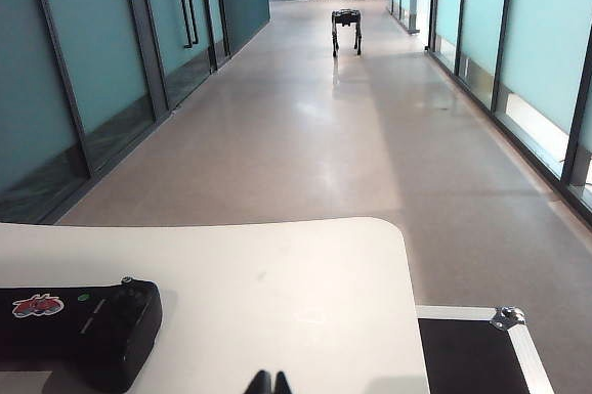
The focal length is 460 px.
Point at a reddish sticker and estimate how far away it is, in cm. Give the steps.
Location: (42, 305)
Edge pixels: (15, 307), (63, 302)
Size in the image = sqrt((63 - 15)^2 + (307 - 302)^2) = 48 px
True size ≈ 4.3 cm
Depth = focal length * true size / size in the image = 460 * 4.3 / 48 = 41.2 cm
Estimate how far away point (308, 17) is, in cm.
685.9
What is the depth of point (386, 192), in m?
2.213
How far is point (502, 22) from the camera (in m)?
2.832
